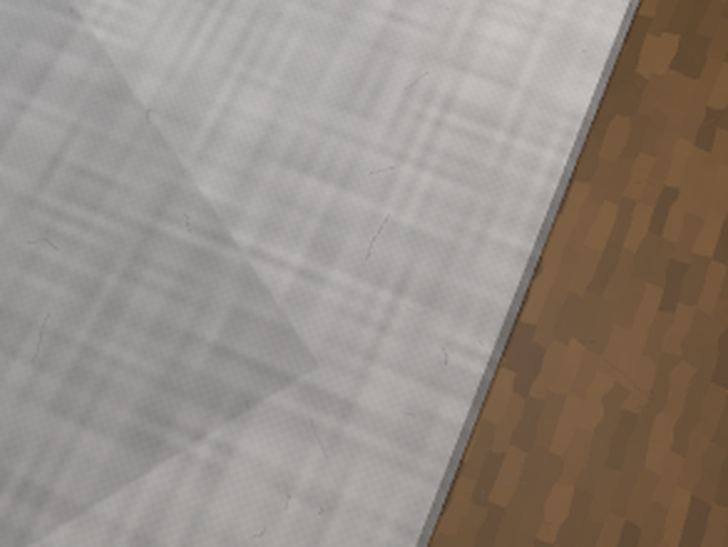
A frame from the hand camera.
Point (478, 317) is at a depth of 0.23 m.
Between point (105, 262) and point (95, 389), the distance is 0.03 m.
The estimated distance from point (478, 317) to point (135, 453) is 0.07 m.
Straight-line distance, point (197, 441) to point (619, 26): 0.13 m.
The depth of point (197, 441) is 0.22 m.
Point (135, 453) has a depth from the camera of 0.22 m.
